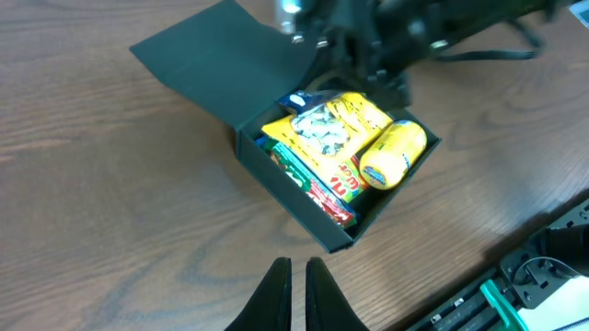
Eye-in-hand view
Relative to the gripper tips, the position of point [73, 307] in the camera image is lower.
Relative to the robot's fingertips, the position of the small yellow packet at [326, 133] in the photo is higher.
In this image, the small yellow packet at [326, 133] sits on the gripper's right.
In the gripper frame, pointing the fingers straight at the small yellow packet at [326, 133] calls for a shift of 1.6 in to the right and 2.6 in down.
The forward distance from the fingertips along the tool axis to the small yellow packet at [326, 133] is 12.1 in.
